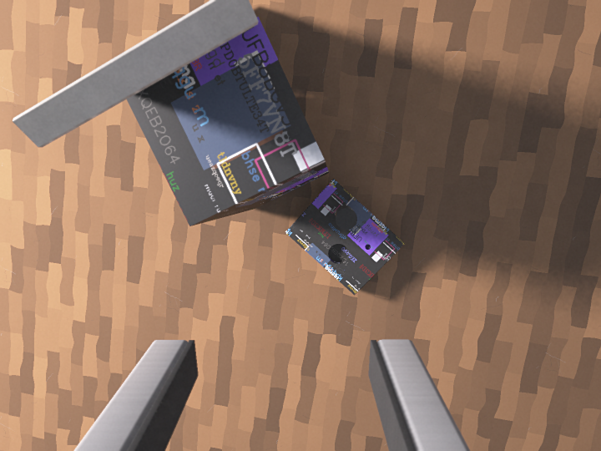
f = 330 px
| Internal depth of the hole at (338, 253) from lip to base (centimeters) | 0.5 |
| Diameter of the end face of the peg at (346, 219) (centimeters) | 1.4 |
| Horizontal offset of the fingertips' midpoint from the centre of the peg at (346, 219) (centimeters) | 4.1 |
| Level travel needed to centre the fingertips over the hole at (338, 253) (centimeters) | 2.0 |
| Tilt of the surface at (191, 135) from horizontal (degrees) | 0 |
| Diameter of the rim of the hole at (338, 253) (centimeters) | 1.5 |
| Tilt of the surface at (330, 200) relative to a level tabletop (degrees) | 0 |
